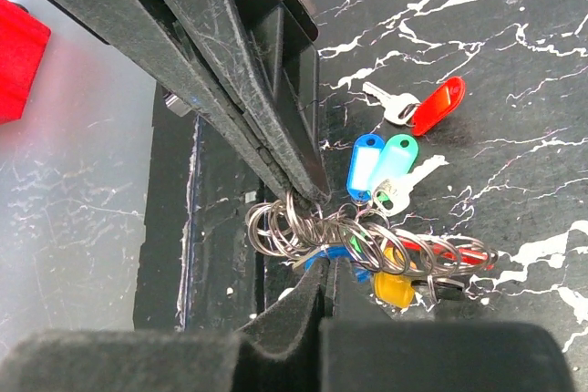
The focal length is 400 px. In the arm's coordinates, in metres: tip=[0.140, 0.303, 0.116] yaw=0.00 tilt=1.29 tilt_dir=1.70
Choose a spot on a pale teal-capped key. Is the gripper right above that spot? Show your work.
Pale teal-capped key: at (399, 152)
Going straight down, the gripper lands at: (403, 306)
Gap right in the picture ≈ 0.007 m
Gap up in the picture ≈ 0.098 m
Picture right, in the arm's axes = (cos(yaw), sin(yaw)) = (cos(0.00), sin(0.00)) = (1.000, 0.000)
Picture up, in the arm's axes = (-sin(yaw), cos(yaw)) = (0.000, 1.000)
Move = gap right × picture right + gap up × picture up = 0.007 × (1.000, 0.000) + 0.098 × (0.000, 1.000) = (0.007, 0.098) m
Target = tip + move = (0.140, 0.303) + (0.007, 0.098) = (0.147, 0.401) m
Length of the move = √(0.007² + 0.098²) = 0.098 m
Lined up (within 0.02 m)? 0.098 ≥ 0.02, so no
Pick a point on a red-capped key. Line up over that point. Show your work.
Red-capped key: at (445, 99)
Going straight down, the gripper lands at: (403, 306)
Gap right in the picture ≈ 0.042 m
Gap up in the picture ≈ 0.119 m
Picture right, in the arm's axes = (cos(yaw), sin(yaw)) = (cos(0.00), sin(0.00)) = (1.000, 0.000)
Picture up, in the arm's axes = (-sin(yaw), cos(yaw)) = (0.000, 1.000)
Move = gap right × picture right + gap up × picture up = 0.042 × (1.000, 0.000) + 0.119 × (0.000, 1.000) = (0.042, 0.119) m
Target = tip + move = (0.140, 0.303) + (0.042, 0.119) = (0.182, 0.422) m
Length of the move = √(0.042² + 0.119²) = 0.126 m
Already lined up (within 0.02 m)? 0.126 ≥ 0.02, so no
